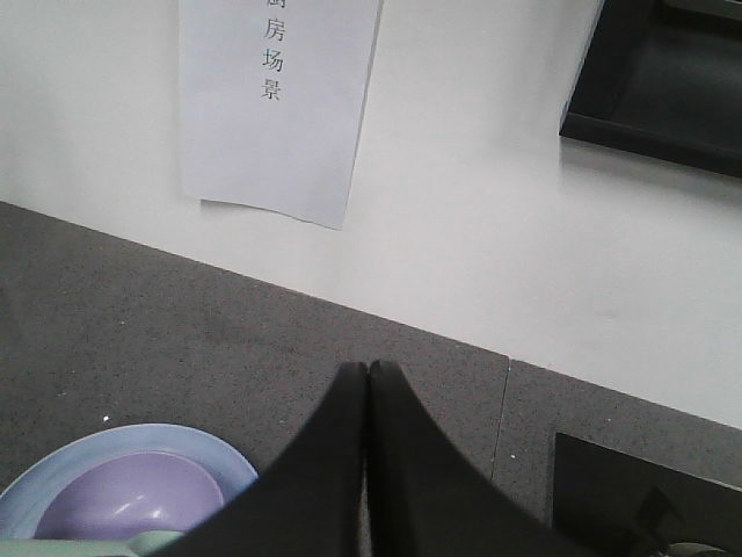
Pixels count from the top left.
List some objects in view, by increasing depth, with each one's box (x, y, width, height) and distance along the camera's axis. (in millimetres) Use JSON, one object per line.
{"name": "light blue plate", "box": [0, 424, 257, 114], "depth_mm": 466}
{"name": "purple bowl", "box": [35, 451, 189, 89], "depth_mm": 476}
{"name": "black range hood", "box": [561, 0, 181, 178], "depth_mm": 485}
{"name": "white paper sign", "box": [180, 0, 199, 229], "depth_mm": 646}

